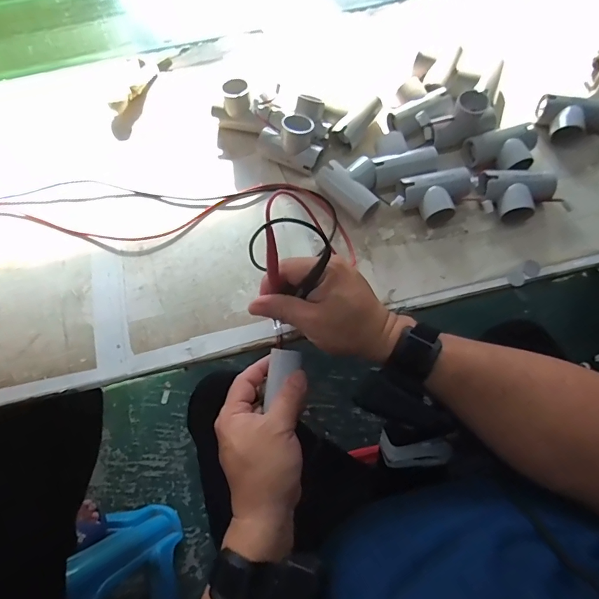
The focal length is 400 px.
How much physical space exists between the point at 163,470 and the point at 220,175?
88.6 cm

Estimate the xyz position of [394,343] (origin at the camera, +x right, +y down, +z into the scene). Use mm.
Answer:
(84, 38, 351)

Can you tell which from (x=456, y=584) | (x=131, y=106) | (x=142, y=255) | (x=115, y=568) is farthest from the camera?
(x=115, y=568)

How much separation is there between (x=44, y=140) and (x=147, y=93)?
5.79 inches

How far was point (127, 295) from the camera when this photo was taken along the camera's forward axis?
0.44 metres

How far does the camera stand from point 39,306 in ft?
1.44

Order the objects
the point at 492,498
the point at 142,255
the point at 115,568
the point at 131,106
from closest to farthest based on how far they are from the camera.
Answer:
the point at 492,498 < the point at 142,255 < the point at 131,106 < the point at 115,568

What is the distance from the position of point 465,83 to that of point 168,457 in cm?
107.2

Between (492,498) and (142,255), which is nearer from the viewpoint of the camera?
(492,498)

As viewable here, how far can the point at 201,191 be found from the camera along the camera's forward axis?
486 millimetres

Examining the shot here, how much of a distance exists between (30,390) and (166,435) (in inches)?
29.56

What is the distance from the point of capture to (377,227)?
0.46 metres

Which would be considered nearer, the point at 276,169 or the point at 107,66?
the point at 276,169

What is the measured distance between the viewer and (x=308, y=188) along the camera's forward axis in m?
0.48

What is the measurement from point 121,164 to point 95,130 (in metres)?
0.07

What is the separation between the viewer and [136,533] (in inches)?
35.45

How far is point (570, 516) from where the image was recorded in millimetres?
299

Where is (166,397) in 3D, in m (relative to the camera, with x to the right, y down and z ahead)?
(-0.378, 0.280, 1.136)

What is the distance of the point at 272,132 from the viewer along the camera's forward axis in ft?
1.52

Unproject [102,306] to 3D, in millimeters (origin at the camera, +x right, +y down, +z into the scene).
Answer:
(-216, 8, 438)

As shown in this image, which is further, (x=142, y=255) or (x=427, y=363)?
(x=142, y=255)

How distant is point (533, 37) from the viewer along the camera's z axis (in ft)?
1.88

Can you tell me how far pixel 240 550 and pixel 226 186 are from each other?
1.239ft
